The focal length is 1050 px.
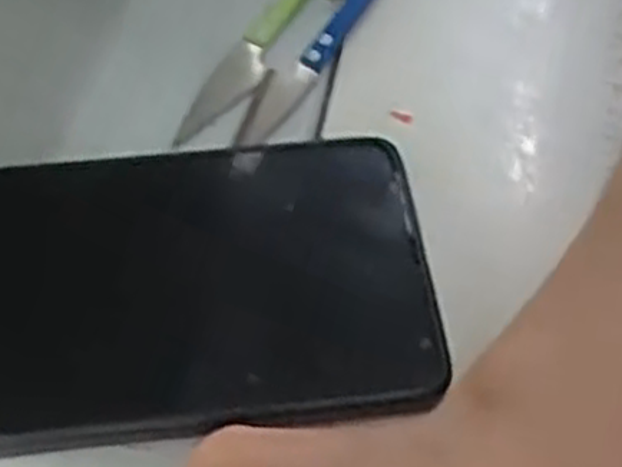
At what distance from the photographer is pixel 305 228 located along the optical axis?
11.17 inches

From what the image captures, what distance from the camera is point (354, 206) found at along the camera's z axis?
28.1cm

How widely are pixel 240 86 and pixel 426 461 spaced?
0.472 ft

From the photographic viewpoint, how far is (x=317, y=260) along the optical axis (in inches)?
11.25

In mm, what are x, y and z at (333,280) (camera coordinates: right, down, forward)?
(6, 13, 287)

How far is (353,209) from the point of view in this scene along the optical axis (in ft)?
0.923

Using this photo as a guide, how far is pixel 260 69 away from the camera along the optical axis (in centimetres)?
31.0

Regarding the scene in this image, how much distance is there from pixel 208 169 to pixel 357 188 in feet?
0.132

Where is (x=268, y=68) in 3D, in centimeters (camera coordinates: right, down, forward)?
(-1.2, -4.9, 31.0)

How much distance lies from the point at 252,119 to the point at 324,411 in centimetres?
9.6

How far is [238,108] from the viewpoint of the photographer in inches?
11.96

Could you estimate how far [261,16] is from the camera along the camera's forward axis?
320 mm

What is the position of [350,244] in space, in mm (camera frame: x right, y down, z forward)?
(10, 3, 283)

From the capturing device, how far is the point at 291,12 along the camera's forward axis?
0.324 metres

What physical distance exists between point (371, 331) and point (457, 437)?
3.43 inches

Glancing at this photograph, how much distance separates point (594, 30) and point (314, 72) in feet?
0.293

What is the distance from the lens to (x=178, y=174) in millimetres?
281
